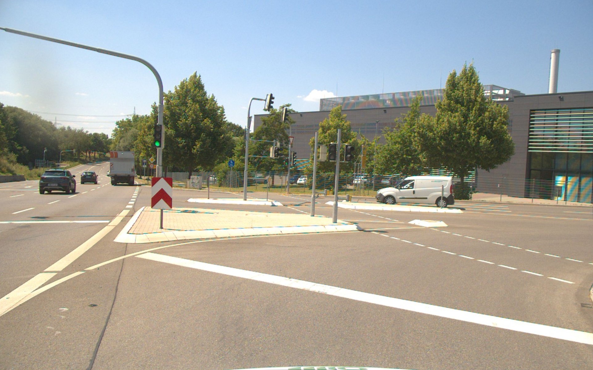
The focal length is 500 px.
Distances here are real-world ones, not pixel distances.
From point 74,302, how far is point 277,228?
896 cm

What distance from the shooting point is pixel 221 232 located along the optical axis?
1293 centimetres

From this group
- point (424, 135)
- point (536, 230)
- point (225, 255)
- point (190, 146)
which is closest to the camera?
point (225, 255)

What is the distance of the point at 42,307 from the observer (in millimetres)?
5725

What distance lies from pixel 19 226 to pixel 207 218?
5.27 meters

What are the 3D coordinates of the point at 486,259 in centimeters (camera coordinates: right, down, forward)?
(433, 162, 1137)

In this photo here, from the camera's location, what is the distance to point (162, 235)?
38.1ft

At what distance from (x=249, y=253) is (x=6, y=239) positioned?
5594 mm

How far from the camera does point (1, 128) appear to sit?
231ft

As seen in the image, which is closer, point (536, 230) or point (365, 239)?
point (365, 239)

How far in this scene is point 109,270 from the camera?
26.1ft

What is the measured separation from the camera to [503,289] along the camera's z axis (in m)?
7.71

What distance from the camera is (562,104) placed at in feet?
184

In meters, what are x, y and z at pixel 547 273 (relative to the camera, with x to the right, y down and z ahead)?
(4.91, 1.65, 9.75)

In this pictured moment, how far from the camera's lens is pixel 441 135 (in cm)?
3749

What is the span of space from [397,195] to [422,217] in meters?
7.25

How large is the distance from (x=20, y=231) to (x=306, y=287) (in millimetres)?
8987

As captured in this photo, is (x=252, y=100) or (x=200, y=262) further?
(x=252, y=100)

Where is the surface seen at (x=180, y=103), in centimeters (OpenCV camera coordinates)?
(-1181, -789, 5095)

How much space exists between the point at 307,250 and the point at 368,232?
18.1 feet

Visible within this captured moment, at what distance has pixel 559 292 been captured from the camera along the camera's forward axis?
7.69m

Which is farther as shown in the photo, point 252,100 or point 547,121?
point 547,121

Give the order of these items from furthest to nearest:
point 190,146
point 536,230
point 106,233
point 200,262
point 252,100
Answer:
point 190,146
point 252,100
point 536,230
point 106,233
point 200,262
